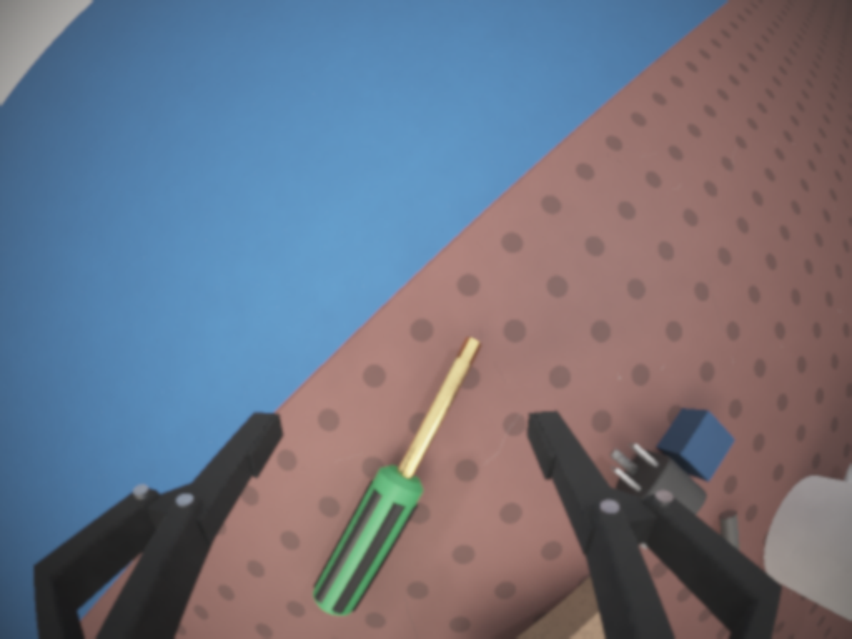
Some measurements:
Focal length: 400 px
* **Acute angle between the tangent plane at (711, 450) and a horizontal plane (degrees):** 0
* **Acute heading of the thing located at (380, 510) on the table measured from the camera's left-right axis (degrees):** 63
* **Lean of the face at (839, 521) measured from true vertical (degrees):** 0
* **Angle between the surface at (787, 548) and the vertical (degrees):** 0
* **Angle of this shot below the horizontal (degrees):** 81
